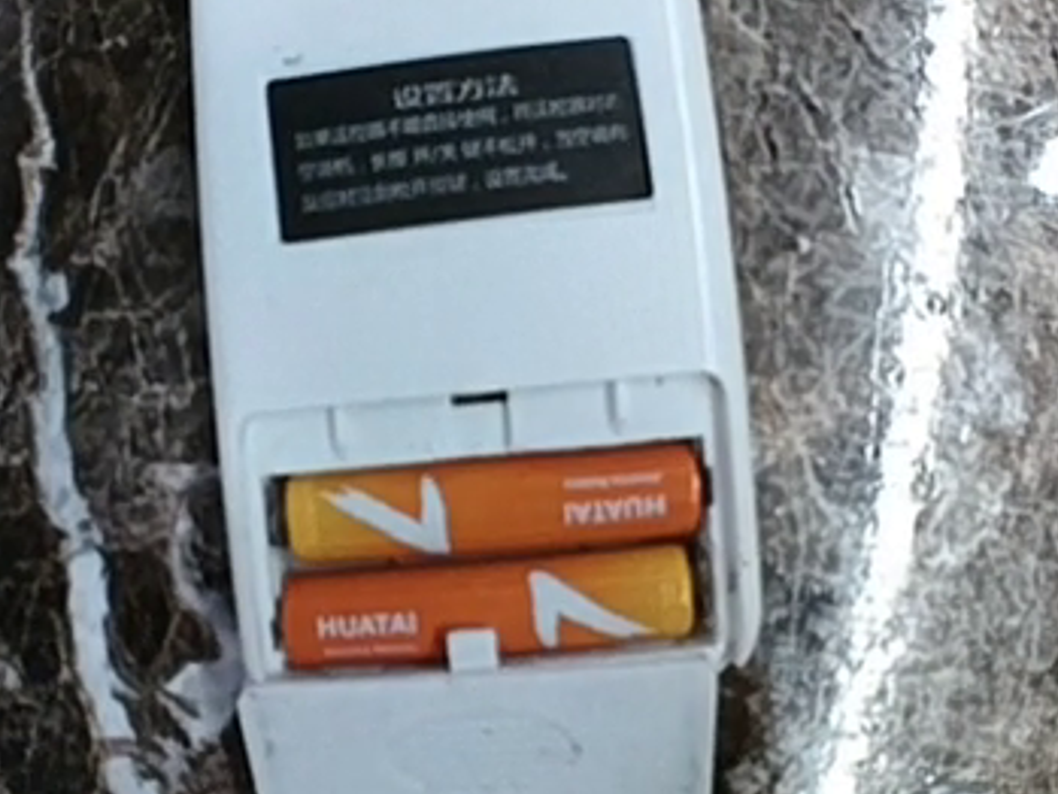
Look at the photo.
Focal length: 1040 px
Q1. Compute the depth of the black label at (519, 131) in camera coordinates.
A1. 10.0cm

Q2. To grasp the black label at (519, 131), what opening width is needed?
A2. 1.6cm

